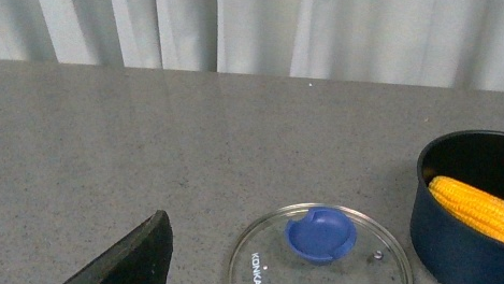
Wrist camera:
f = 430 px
After a 30 centimeters push forward along its pointing axis, is the end effector still shy of the lid @ x=320, y=278? -> No.
What vertical correction in the tool frame aligns the tool tip with the lid @ x=320, y=278 in centimetres? Answer in a sentence. -> I'd say 23 centimeters down.
